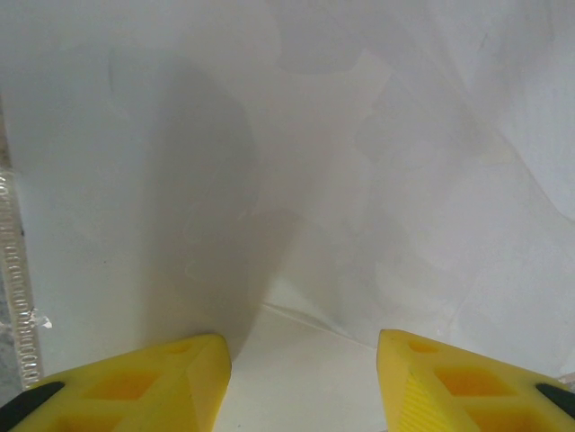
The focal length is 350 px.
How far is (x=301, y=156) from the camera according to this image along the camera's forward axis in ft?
0.277

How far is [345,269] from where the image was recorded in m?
0.097

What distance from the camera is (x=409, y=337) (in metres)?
0.082

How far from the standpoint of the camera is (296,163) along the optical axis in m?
0.084

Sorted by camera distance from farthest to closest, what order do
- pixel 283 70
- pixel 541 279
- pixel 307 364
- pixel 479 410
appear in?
pixel 541 279 → pixel 307 364 → pixel 283 70 → pixel 479 410

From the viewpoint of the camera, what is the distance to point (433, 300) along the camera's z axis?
0.368ft

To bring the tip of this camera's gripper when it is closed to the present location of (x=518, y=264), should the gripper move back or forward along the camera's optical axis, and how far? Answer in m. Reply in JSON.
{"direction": "forward", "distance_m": 0.030}

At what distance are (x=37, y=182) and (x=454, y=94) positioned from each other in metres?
0.100

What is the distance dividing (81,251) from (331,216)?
0.057 meters

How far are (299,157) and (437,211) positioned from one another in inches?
1.86

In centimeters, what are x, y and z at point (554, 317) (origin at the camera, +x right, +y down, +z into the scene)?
(10.5, 4.0, 13.9)

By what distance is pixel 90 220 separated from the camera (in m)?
0.069

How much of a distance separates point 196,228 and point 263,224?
16 millimetres

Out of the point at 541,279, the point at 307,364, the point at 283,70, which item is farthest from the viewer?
the point at 541,279

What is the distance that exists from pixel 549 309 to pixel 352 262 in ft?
0.315

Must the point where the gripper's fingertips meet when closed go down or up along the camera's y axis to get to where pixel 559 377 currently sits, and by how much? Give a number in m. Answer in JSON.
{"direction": "down", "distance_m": 0.034}

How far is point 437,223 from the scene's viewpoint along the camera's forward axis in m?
0.105

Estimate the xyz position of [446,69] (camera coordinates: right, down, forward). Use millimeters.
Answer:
(41, -39, 93)

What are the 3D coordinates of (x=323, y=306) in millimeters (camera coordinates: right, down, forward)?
(9, 25, 97)

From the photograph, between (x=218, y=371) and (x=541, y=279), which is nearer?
(x=218, y=371)

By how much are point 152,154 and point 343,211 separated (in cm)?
4.8

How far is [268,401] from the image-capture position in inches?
3.79

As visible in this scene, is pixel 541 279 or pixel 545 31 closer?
pixel 545 31

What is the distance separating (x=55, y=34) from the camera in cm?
6.2

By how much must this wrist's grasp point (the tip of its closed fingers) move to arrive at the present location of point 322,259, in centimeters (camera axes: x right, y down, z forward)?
(0.7, -2.4, 0.1)

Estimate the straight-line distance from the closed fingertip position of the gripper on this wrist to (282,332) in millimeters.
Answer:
6

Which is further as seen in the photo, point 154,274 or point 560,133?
point 560,133
